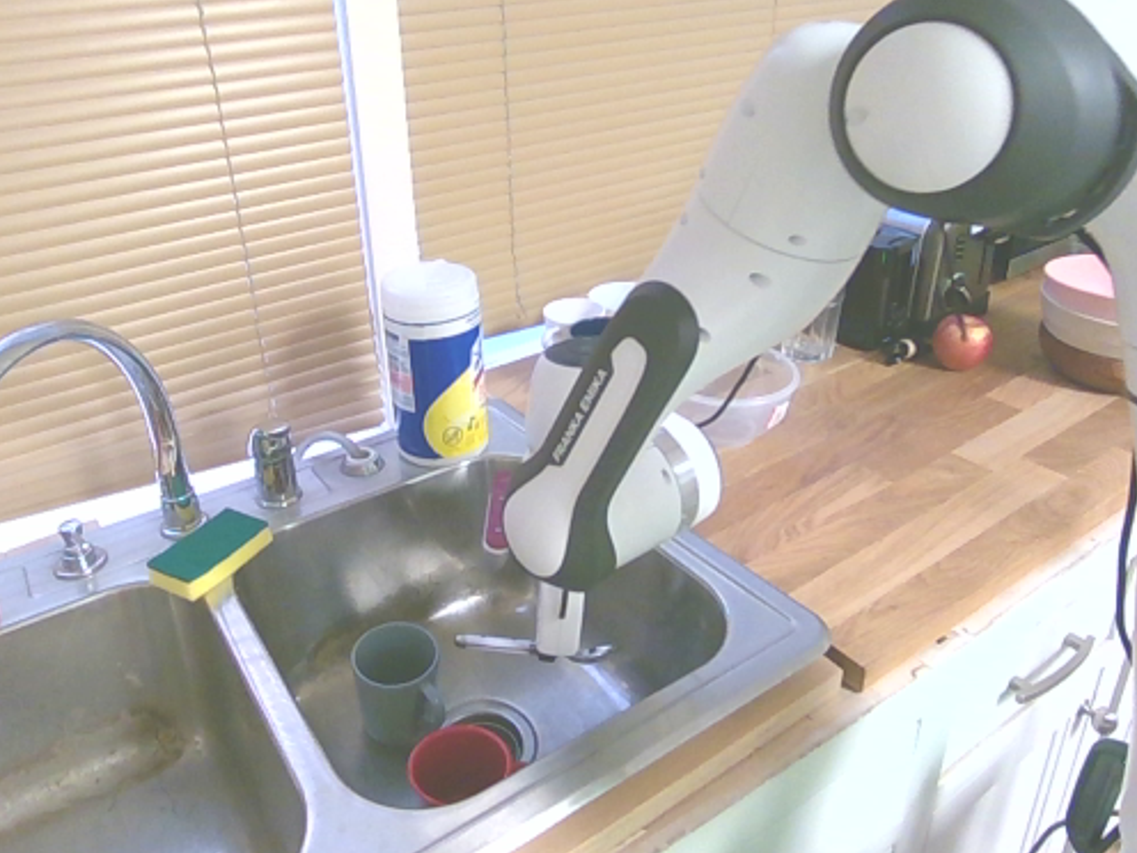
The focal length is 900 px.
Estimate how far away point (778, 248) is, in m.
0.522
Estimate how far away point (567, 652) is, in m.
0.767
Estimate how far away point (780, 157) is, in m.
0.496
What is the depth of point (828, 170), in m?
0.488
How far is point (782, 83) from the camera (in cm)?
49.0
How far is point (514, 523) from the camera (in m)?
0.664
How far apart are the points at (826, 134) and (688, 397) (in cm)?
18.0
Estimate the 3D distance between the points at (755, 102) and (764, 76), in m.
0.014
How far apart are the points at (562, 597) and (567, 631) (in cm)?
4.2
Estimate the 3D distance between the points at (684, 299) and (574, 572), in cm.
21.4
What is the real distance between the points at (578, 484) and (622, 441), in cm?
5.3
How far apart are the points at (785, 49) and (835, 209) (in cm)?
9.3
